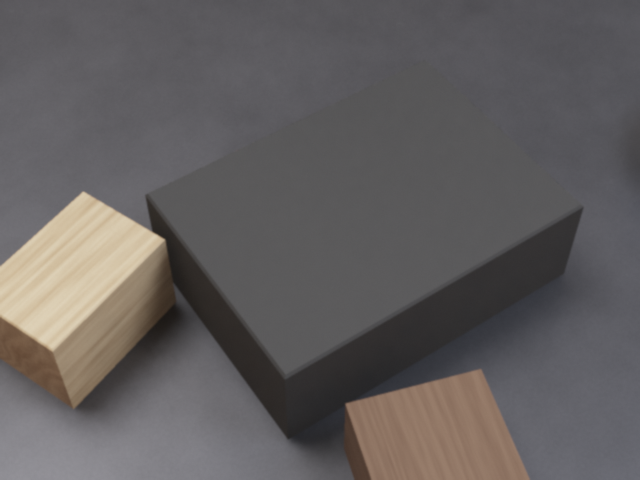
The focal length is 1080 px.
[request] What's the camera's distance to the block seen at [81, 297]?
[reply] 0.313 m
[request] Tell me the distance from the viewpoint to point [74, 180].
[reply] 0.385 m
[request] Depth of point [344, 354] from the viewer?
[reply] 0.304 m
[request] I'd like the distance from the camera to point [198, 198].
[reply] 0.332 m
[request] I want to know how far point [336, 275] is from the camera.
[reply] 0.314 m
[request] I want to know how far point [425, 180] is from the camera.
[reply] 0.337 m
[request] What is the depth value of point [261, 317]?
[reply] 0.305 m
